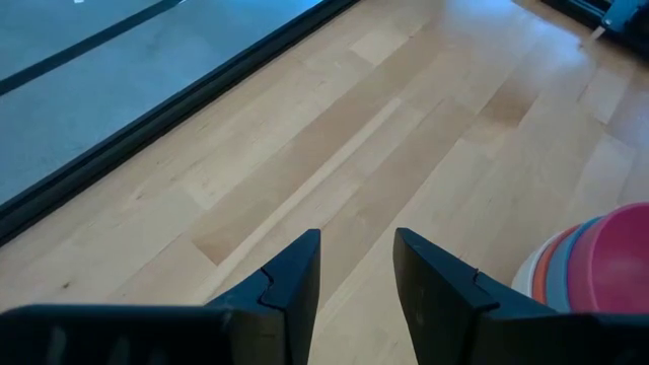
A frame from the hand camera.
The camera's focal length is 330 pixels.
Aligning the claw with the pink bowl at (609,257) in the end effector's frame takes 188 mm to the right and 70 mm down.
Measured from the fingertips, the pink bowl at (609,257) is 225 mm away.
